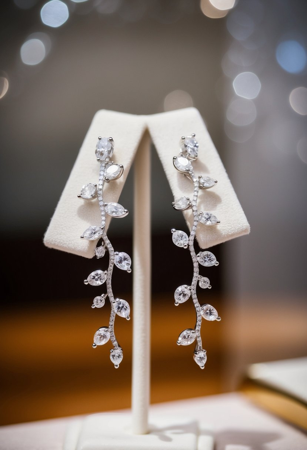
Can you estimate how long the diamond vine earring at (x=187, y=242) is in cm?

5.2 centimeters

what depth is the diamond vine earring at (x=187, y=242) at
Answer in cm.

12.2 centimeters

